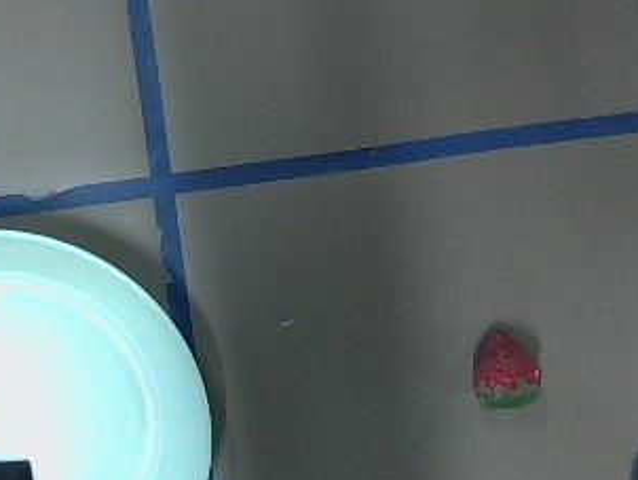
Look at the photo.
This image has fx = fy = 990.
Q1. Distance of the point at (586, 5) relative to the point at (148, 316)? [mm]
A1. 248 mm

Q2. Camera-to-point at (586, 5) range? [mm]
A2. 467 mm

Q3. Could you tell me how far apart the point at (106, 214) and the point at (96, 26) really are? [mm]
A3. 86 mm

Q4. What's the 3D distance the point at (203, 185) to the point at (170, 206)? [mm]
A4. 19 mm

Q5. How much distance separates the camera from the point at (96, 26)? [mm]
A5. 442 mm

